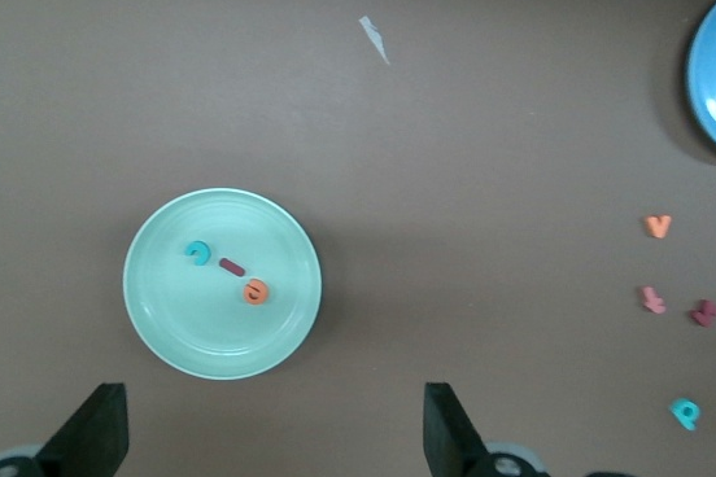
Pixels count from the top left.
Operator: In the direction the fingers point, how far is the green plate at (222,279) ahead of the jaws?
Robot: roughly 357 mm
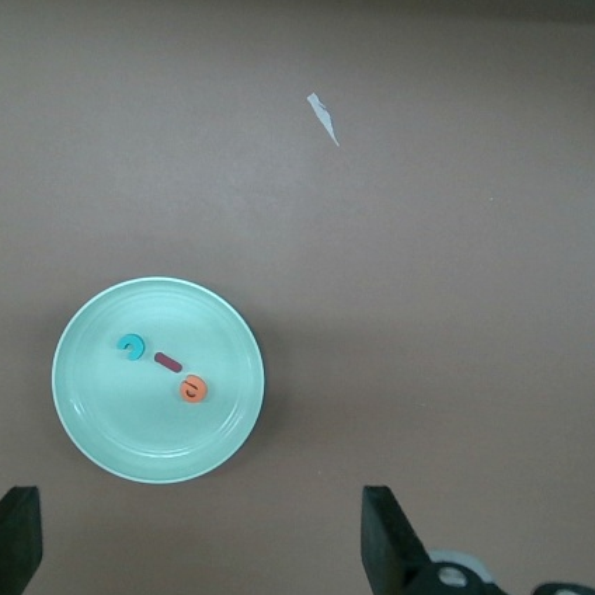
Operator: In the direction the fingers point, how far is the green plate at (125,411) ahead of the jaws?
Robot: roughly 359 mm
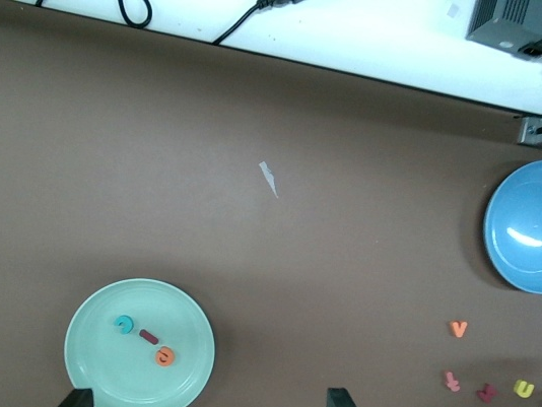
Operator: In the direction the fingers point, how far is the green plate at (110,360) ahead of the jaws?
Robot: roughly 367 mm
